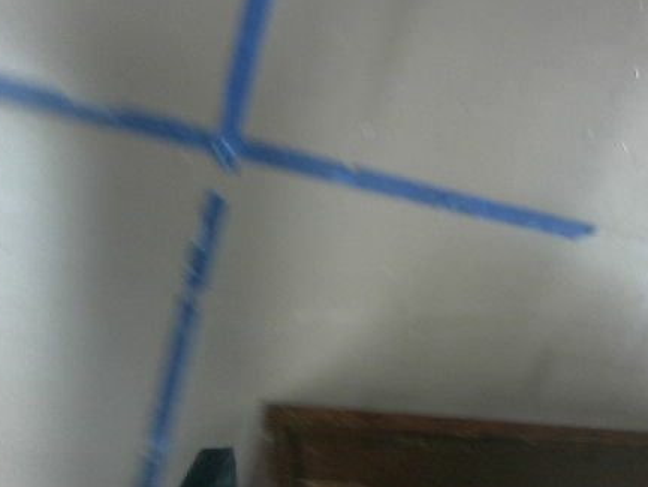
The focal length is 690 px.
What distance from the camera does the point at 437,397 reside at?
0.368 m

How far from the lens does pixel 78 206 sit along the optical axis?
31.1 cm

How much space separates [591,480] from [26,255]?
11.89 inches

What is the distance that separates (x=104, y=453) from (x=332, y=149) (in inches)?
7.41

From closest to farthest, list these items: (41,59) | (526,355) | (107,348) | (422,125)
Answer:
(41,59)
(422,125)
(107,348)
(526,355)

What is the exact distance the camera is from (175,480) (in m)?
0.367

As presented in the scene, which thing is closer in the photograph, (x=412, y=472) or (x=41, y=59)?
(x=41, y=59)

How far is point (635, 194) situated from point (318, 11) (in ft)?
0.599

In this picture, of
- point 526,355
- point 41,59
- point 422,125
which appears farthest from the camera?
point 526,355

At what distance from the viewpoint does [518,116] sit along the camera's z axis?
0.317 meters

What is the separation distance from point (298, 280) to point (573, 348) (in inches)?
6.12

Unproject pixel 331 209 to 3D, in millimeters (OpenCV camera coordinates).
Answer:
(4, -16, 324)

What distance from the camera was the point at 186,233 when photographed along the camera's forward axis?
0.321m

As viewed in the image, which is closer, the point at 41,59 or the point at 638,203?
the point at 41,59

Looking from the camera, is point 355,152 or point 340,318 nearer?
point 355,152

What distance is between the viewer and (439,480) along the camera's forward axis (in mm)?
345

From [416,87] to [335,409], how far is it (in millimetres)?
169

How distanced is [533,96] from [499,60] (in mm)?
25

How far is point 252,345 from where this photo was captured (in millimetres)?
345

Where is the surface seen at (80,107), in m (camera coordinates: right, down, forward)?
(-0.101, -0.057, 0.297)

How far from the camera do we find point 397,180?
12.69 inches

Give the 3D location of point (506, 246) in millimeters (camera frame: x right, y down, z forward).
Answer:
(91, 2, 341)

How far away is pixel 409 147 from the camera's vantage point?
317mm
